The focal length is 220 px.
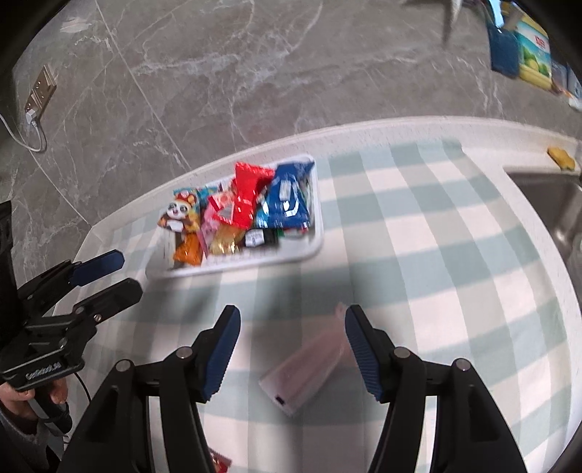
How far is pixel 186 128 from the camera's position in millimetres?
314

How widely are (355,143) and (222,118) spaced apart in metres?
0.22

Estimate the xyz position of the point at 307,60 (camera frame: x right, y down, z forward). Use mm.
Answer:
(22, -273, 230)

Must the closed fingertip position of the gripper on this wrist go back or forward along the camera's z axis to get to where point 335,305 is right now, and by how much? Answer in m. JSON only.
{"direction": "forward", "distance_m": 0.085}

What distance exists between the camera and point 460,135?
274mm

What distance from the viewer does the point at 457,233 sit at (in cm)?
21.2

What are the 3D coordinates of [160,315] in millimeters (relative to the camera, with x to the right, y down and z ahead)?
(-190, 91, 274)

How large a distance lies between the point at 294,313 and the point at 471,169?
0.35 m

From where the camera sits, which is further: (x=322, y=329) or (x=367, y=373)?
(x=322, y=329)

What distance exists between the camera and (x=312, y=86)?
0.27 metres

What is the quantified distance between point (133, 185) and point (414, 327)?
1.873 feet

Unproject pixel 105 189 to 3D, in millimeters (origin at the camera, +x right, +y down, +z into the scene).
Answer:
(-467, -157, 398)

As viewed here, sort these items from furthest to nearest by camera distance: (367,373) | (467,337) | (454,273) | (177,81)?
(177,81), (454,273), (467,337), (367,373)

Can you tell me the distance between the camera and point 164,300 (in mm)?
288

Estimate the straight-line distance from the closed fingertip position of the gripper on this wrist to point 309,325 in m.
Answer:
0.09

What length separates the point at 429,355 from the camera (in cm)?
15.4

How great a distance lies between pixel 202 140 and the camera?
33.8 centimetres

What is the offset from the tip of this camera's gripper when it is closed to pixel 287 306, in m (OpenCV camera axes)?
(-0.006, 0.021, 0.100)

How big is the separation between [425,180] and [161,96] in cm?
43.9

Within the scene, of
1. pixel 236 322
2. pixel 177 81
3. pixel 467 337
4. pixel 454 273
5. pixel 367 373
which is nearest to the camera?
pixel 367 373

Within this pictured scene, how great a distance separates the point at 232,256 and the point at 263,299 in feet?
0.24

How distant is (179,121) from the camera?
30.1 centimetres

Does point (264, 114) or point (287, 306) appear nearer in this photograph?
point (287, 306)

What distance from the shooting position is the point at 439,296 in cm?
18.1

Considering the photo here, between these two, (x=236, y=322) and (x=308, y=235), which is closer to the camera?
(x=236, y=322)

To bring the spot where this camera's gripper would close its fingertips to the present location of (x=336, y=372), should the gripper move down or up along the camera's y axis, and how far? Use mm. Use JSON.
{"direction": "down", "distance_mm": 70}

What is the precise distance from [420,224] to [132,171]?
53.9cm
